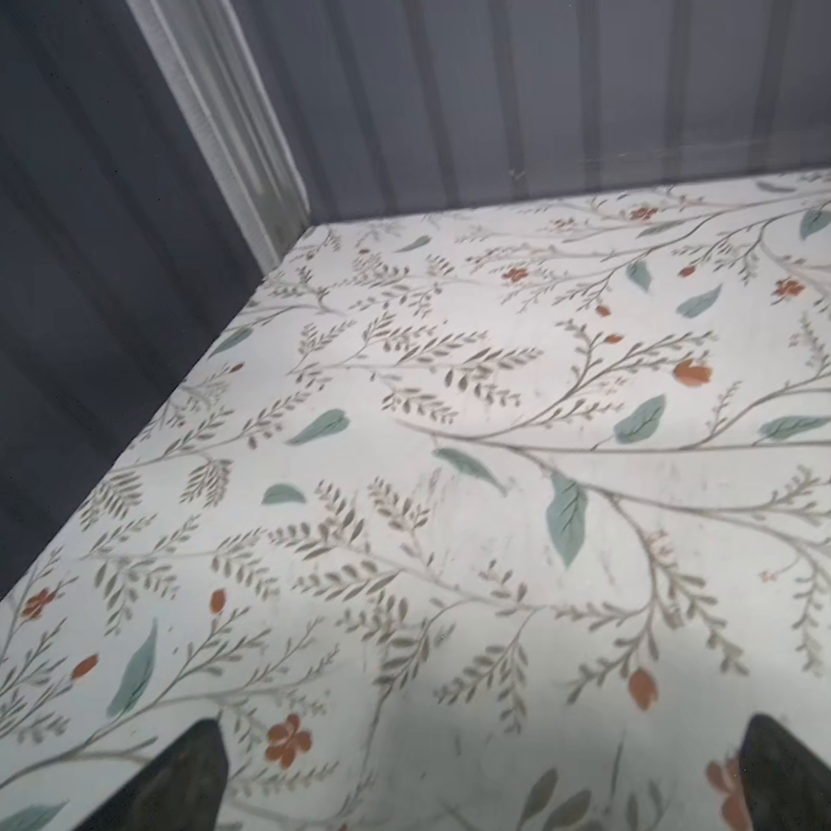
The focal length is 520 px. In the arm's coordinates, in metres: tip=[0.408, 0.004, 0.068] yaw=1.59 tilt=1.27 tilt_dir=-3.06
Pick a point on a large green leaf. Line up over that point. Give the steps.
Large green leaf: at (142, 663)
Going straight down, the gripper lands at: (519, 829)
Gap right in the image ≈ -0.133 m
Gap up in the image ≈ 0.054 m
Image right, in the arm's axes = (cos(yaw), sin(yaw)) = (cos(1.59), sin(1.59)) = (-0.019, 1.000)
Image up, in the arm's axes = (-sin(yaw), cos(yaw)) = (-1.000, -0.019)
Move = gap right × image right + gap up × image up = -0.133 × (-0.019, 1.000) + 0.054 × (-1.000, -0.019) = (-0.051, -0.134) m
Target = tip + move = (0.408, 0.004) + (-0.051, -0.134) = (0.357, -0.130) m
Length of the move = √((-0.051)² + (-0.134)²) = 0.143 m
Lined up before the move (within 0.02 m)? 0.143 ≥ 0.02, so no
